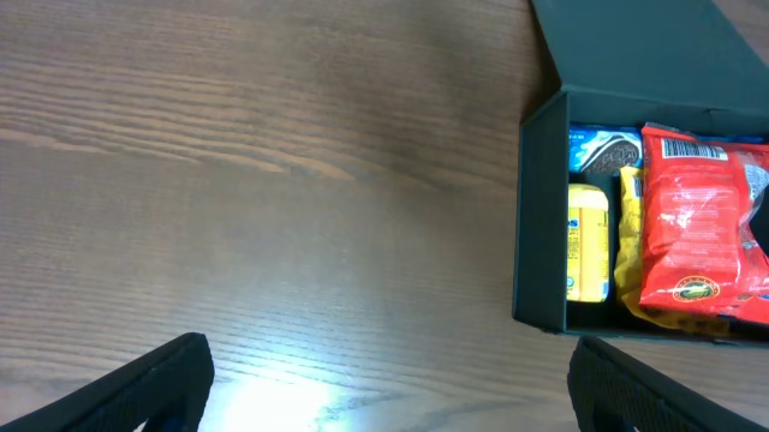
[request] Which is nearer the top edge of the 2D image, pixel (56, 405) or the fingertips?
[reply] the fingertips
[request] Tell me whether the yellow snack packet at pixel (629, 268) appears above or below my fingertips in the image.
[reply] above
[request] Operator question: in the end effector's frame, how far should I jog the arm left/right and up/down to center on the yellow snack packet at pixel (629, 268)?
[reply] right 8.0 in; down 4.3 in
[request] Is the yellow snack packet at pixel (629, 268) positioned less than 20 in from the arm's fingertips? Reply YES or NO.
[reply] YES
